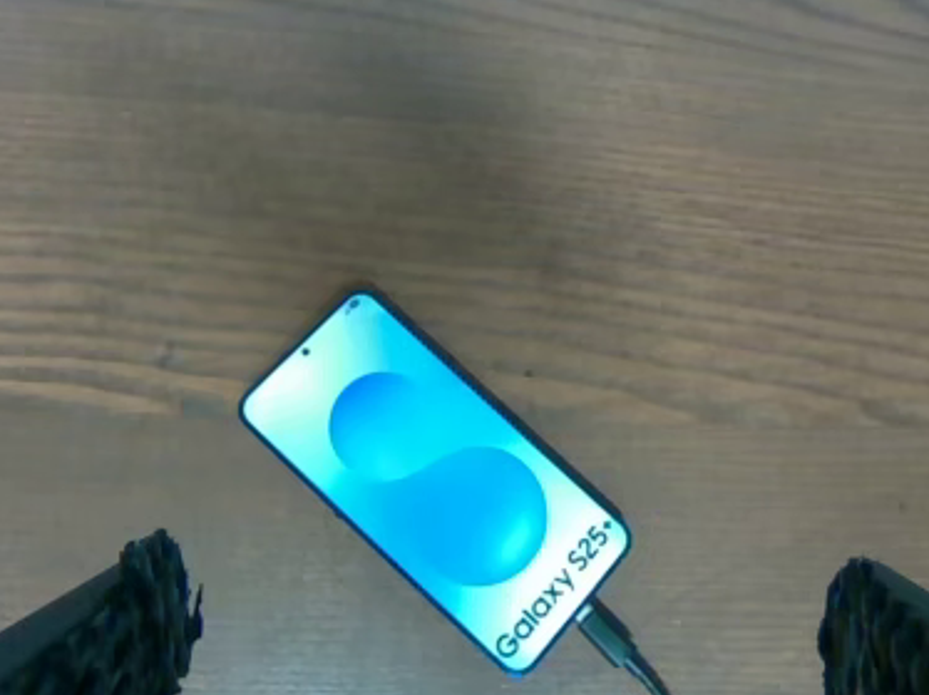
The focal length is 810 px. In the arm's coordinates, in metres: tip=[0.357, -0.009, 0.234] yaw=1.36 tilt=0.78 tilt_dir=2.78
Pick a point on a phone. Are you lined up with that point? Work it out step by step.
Phone: pixel (478, 510)
Going straight down, the gripper lands at: (417, 591)
Gap right in the picture: about 0.023 m
Gap up in the picture: about 0.031 m
Picture right, in the arm's axes = (cos(yaw), sin(yaw)) = (cos(1.36), sin(1.36)) = (0.209, 0.978)
Picture up, in the arm's axes = (-sin(yaw), cos(yaw)) = (-0.978, 0.209)
Move = gap right * picture right + gap up * picture up = 0.023 * (0.209, 0.978) + 0.031 * (-0.978, 0.209) = (-0.026, 0.029) m
Goal = tip + move = (0.357, -0.009) + (-0.026, 0.029) = (0.331, 0.020) m
Distance to move = sqrt((-0.026)^2 + 0.029^2) = 0.039 m
Lined up (within 0.02 m)? 0.039 >= 0.02, so no
